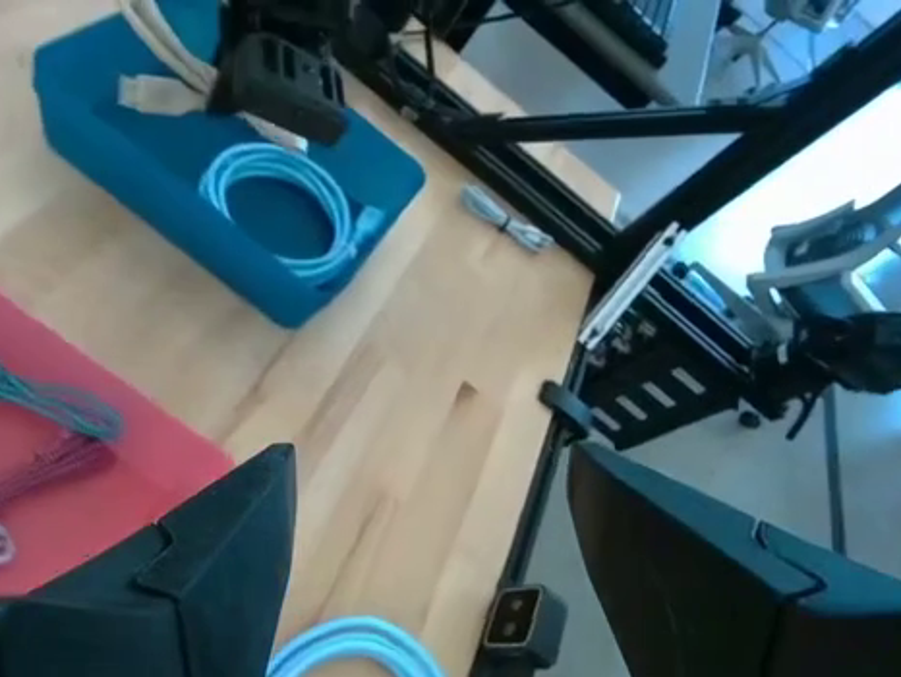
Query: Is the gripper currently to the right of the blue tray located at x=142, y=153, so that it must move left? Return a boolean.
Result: True
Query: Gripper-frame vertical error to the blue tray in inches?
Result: Up: 1.6 in.
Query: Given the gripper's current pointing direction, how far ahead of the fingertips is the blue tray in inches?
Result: 12.9 in.
